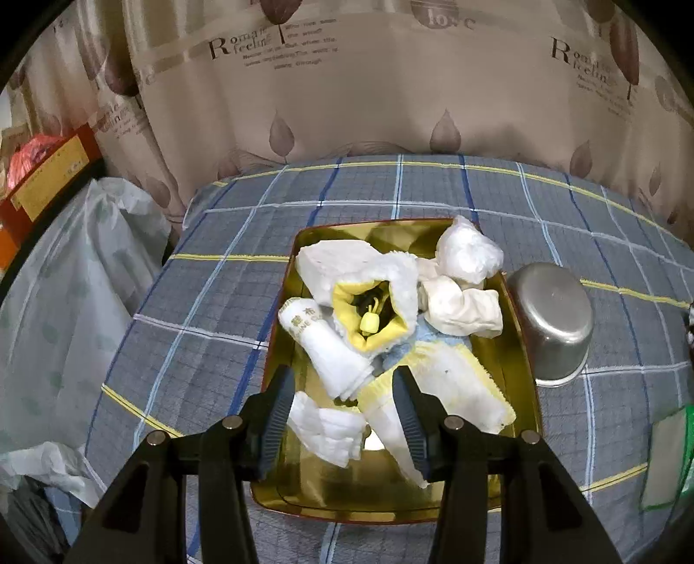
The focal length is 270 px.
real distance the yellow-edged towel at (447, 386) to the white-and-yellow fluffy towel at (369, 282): 7.2 cm
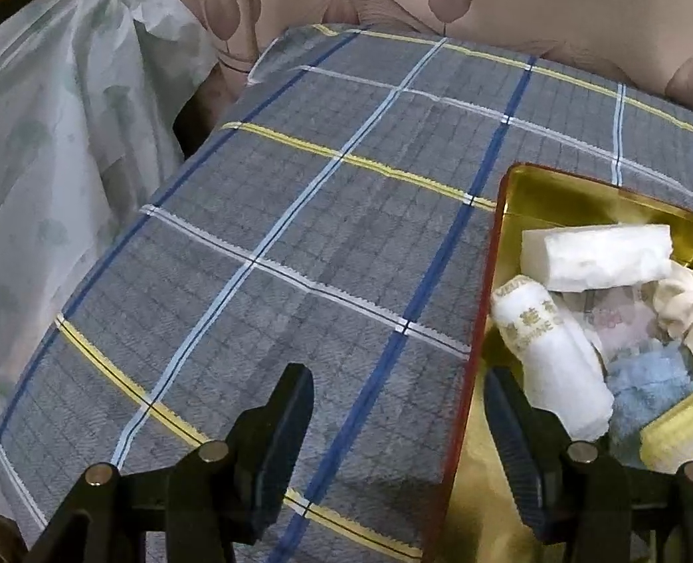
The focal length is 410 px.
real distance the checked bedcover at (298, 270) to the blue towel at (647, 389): 20.2 cm
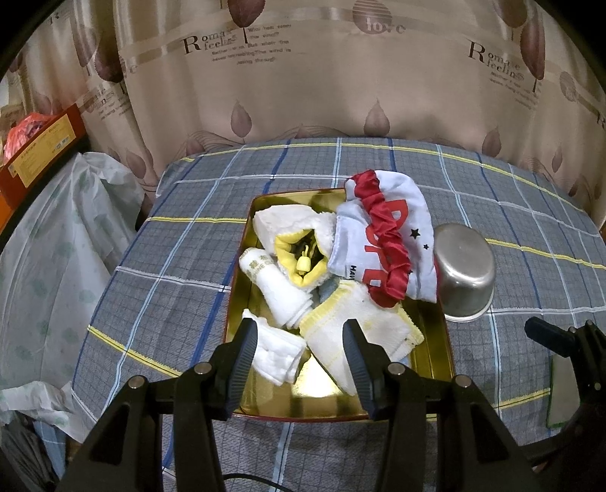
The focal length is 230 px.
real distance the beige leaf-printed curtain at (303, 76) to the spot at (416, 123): 23.4 cm
